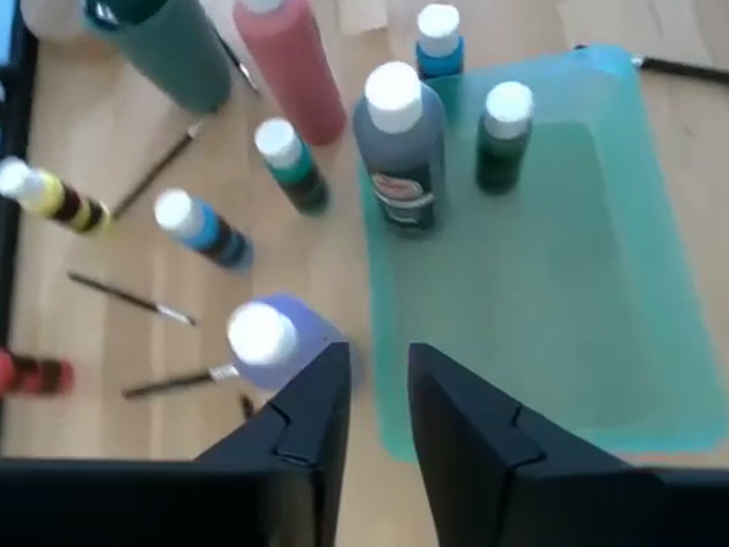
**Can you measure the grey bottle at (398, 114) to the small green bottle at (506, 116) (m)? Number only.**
0.087

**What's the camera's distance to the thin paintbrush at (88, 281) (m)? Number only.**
0.444

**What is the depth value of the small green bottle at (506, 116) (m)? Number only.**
0.290

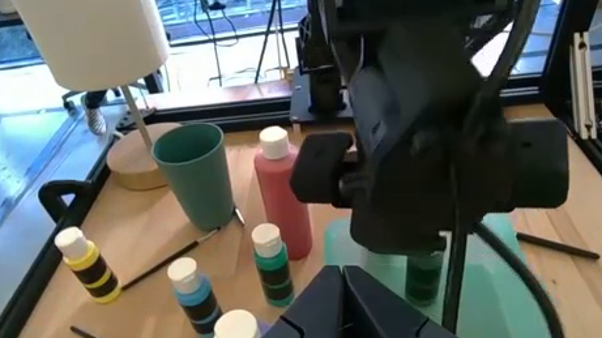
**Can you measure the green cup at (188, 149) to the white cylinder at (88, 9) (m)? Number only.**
0.189

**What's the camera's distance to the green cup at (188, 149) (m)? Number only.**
0.530

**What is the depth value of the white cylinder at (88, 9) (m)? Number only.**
0.471

